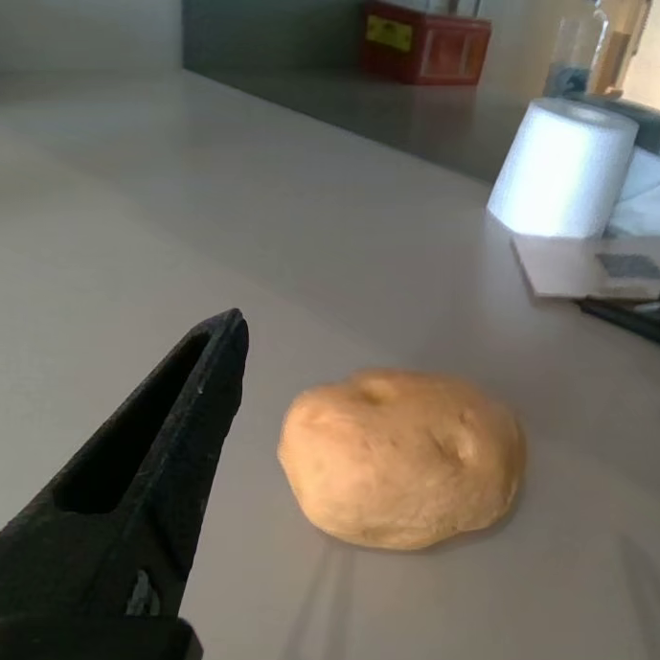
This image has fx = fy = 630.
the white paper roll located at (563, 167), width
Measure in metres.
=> 0.095 metres
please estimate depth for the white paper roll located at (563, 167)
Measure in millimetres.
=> 476 millimetres
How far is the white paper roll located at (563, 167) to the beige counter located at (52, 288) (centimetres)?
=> 35.2 centimetres
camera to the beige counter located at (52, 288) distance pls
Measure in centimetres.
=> 31.5 centimetres
